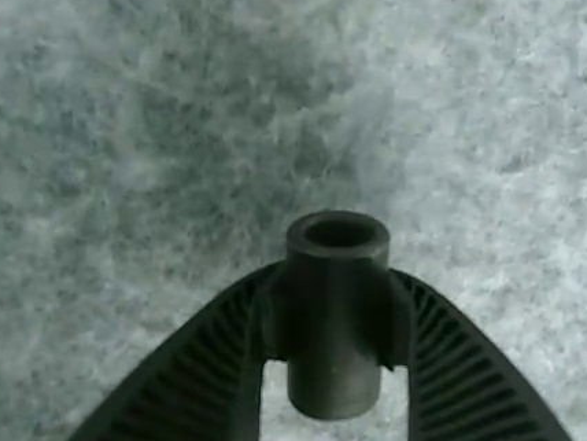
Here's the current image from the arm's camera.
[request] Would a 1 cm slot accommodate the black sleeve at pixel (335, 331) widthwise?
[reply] No
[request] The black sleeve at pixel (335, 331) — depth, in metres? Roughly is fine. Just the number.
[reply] 0.11
